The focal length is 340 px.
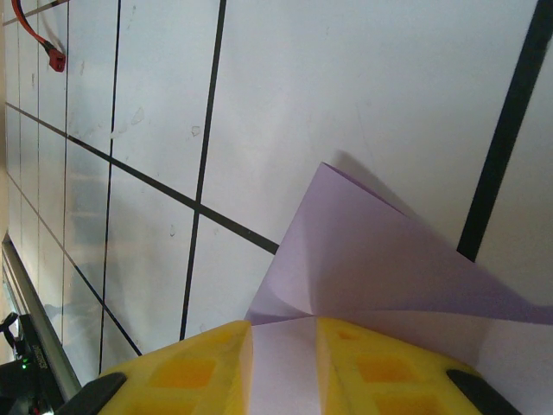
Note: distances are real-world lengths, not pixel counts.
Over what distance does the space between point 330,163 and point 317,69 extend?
0.088ft

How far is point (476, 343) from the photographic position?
7.0 cm

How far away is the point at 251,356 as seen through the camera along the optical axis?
94 millimetres

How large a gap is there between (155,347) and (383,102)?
0.164m

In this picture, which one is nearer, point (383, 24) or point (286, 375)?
point (383, 24)

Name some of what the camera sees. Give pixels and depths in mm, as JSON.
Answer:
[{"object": "folded paper plane", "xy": [379, 259], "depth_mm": 83}]

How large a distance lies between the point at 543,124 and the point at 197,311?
0.436 ft

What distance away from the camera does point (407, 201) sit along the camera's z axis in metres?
0.079

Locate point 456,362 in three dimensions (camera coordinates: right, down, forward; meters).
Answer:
(0.035, 0.029, 0.065)

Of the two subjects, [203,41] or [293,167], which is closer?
[293,167]

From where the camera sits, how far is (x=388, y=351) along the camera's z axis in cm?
7.1

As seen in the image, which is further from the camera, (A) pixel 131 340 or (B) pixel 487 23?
(A) pixel 131 340

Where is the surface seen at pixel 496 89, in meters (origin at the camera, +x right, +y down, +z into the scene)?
(0.043, -0.023, 0.065)

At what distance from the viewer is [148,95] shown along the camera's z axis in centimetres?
16.8

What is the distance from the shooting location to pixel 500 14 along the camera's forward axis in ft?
0.210

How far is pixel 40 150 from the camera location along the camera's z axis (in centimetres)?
34.5

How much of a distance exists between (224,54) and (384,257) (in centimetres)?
9.2

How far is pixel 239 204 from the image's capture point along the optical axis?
122 mm
